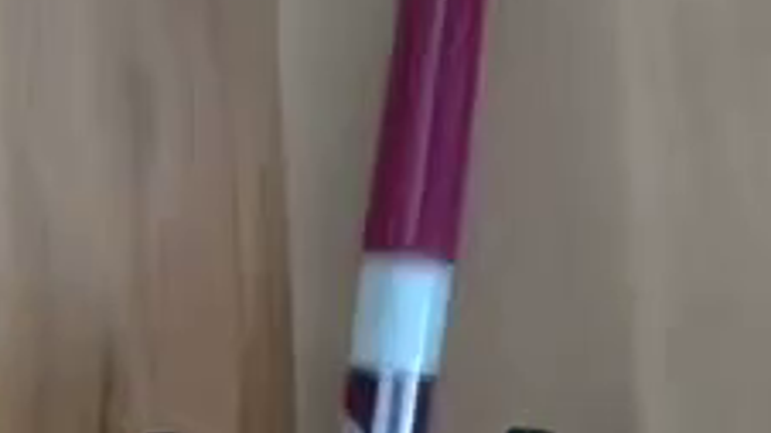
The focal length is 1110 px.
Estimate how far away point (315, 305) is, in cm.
14.2
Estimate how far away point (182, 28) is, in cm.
14.2
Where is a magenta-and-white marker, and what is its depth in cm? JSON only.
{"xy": [414, 213], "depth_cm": 13.3}
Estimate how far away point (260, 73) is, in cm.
14.2
